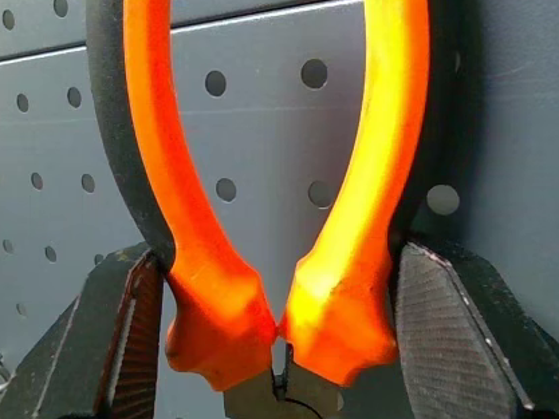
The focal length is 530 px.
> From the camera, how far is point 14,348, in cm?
19.3 cm
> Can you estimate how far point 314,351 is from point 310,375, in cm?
0.6 cm
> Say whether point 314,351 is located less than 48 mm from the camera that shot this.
nope
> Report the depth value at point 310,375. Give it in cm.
9.3 cm
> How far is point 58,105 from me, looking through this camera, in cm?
14.8 cm
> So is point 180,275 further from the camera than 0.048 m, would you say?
yep
